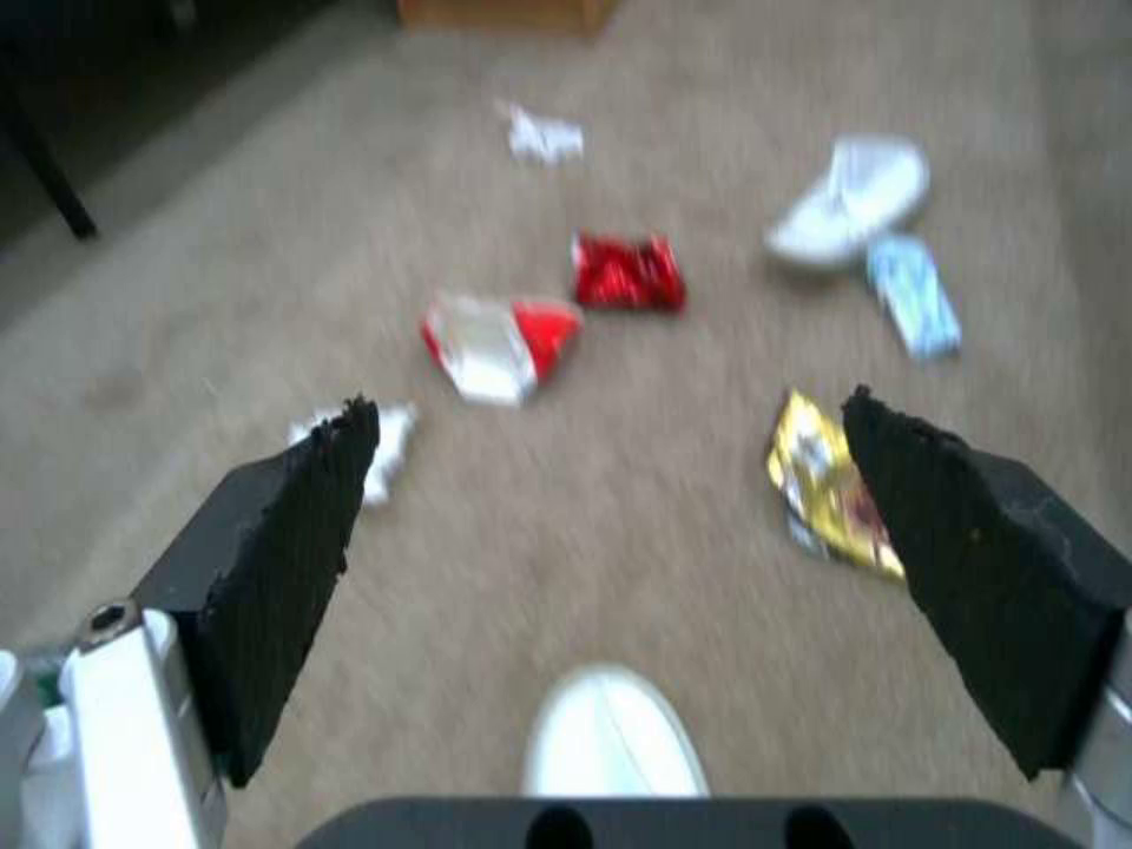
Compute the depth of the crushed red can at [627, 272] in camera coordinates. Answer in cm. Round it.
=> 57 cm
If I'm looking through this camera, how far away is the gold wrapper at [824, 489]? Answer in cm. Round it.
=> 42 cm
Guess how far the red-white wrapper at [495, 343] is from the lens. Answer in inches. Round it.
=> 21 in
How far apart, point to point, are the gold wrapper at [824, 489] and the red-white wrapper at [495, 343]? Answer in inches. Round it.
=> 11 in
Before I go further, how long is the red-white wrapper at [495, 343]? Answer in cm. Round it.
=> 13 cm
